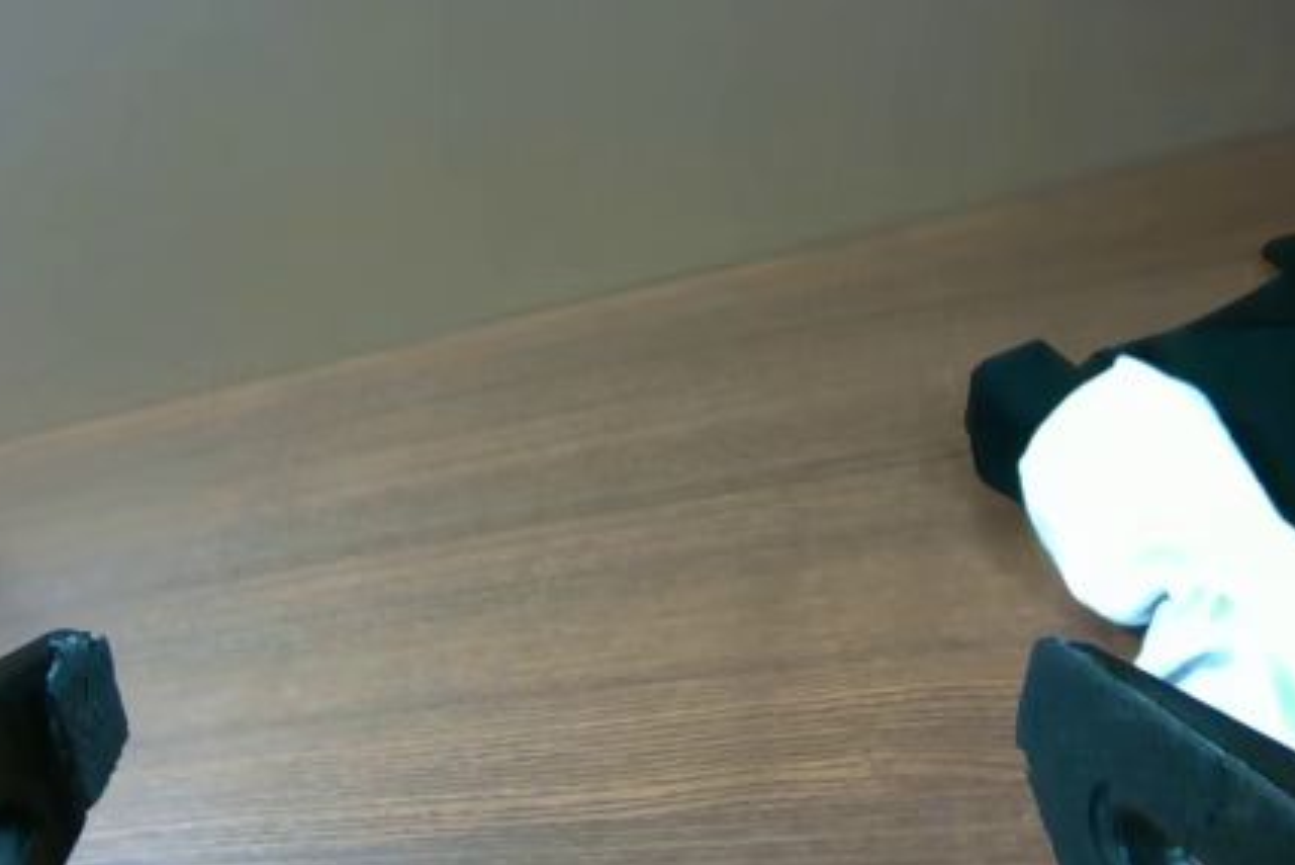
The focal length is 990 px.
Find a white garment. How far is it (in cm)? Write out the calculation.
Position in the image: (1181, 556)
Edge pixels: (1144, 643), (1293, 532)
Size in pixels = √((1293 − 1144)² + (643 − 532)²) = 186 px
Real size ≈ 5.2 cm
Distance = focal length × real size / size in pixels = 990 × 5.2 / 186 = 27.7 cm
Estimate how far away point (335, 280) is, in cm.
66.0
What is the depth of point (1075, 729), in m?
0.09
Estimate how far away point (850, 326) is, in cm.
51.3
